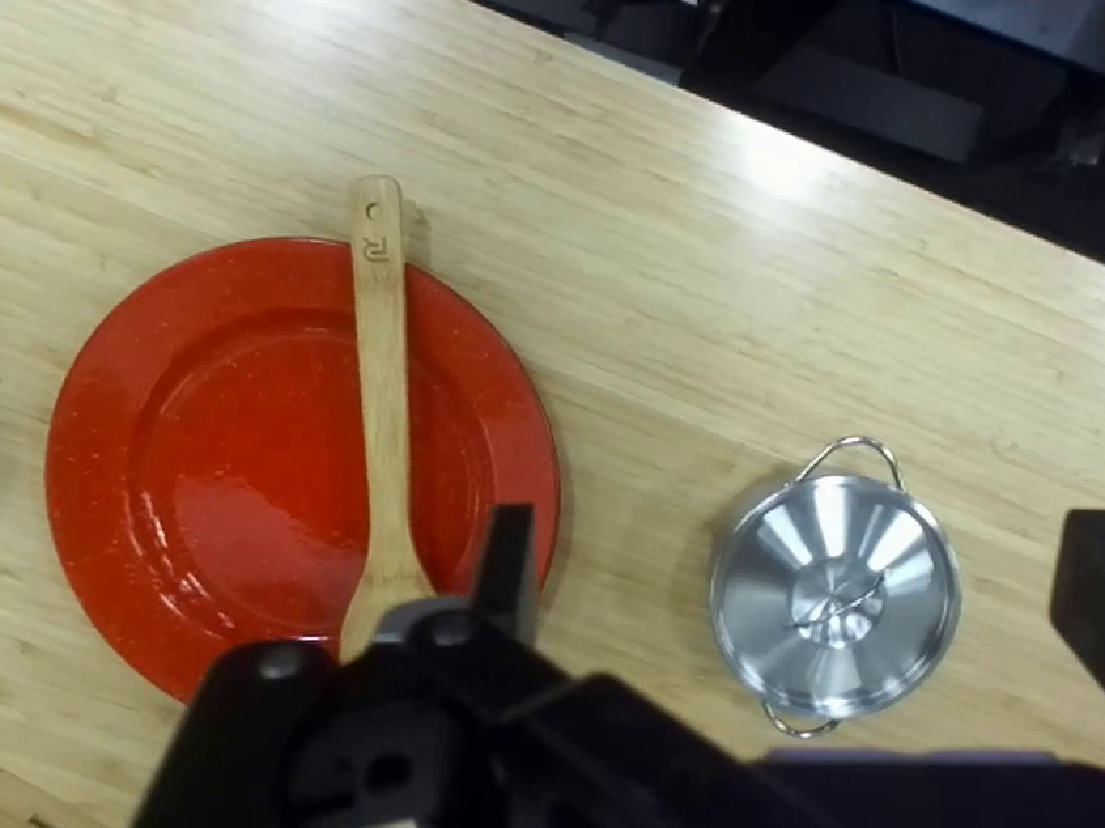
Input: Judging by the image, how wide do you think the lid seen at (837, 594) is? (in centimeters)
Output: 12.0
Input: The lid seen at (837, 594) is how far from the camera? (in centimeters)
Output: 46.0
